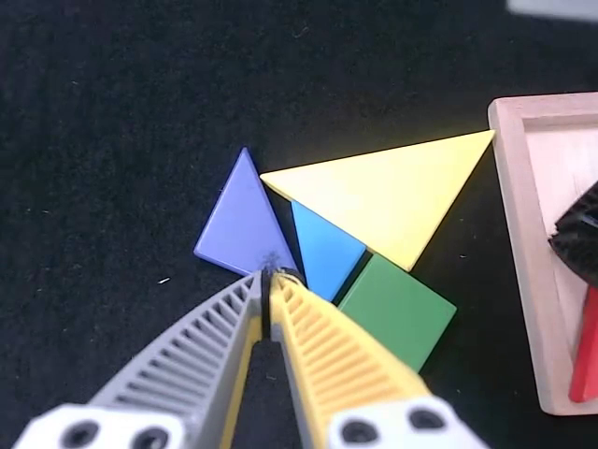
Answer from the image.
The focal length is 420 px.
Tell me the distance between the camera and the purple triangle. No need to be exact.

From the lens, the purple triangle is about 162 mm away.

